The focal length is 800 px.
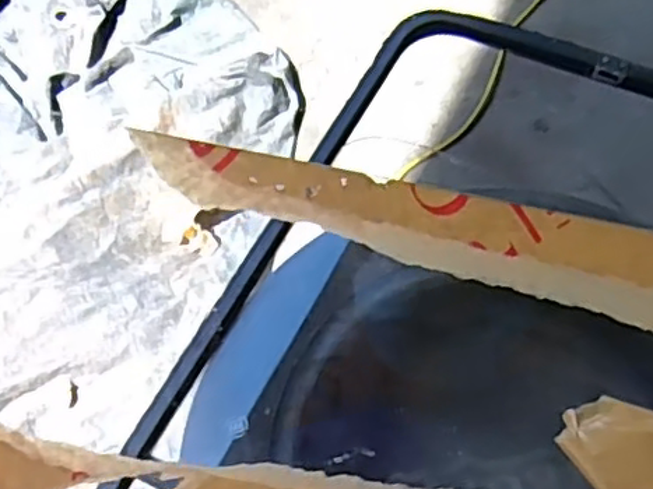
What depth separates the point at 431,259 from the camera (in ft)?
0.95

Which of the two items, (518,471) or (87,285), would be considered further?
(87,285)

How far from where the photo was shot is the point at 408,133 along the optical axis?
1.02m

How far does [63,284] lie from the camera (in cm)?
87.6

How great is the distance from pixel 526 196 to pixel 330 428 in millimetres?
275

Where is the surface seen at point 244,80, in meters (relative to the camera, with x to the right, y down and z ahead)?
(-0.104, -0.212, 1.028)

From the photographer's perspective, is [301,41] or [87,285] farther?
[301,41]

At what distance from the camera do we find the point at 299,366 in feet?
2.24

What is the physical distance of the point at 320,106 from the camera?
1.07 m

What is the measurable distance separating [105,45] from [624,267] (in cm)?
99.3

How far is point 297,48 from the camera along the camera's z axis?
1124mm

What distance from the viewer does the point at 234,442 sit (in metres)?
0.66

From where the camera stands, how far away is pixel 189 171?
288 mm

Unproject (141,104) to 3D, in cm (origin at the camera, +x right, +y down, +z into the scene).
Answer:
(-24.0, -18.6, 106.2)

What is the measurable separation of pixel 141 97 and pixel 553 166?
21.52 inches

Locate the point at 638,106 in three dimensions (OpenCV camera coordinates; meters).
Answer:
(0.403, -0.178, 1.005)

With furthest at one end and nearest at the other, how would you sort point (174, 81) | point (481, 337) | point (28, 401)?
point (174, 81) → point (28, 401) → point (481, 337)

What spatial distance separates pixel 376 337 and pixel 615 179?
0.52 metres

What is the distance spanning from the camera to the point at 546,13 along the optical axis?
1.14 m

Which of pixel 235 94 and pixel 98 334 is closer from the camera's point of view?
pixel 98 334

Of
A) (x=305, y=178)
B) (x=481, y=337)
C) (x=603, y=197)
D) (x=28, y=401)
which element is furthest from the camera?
(x=603, y=197)

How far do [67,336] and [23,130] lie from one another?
1.038 ft

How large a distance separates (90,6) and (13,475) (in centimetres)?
100.5
